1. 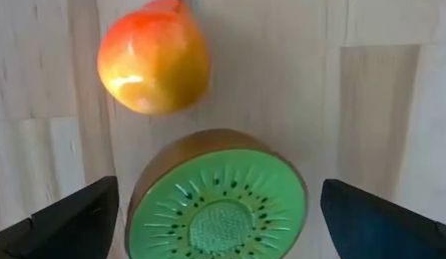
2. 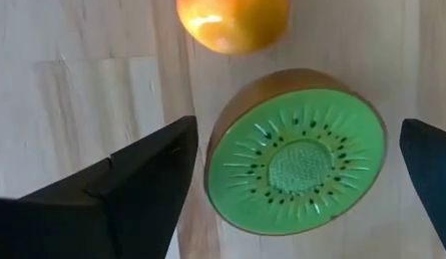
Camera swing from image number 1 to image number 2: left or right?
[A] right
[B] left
[B]
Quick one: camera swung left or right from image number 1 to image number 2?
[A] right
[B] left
[B]
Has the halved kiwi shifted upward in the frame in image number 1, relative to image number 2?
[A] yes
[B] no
[B]
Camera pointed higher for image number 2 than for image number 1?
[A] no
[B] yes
[A]
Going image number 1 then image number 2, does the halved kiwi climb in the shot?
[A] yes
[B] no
[A]
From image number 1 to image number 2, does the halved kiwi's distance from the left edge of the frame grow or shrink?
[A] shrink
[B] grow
[B]
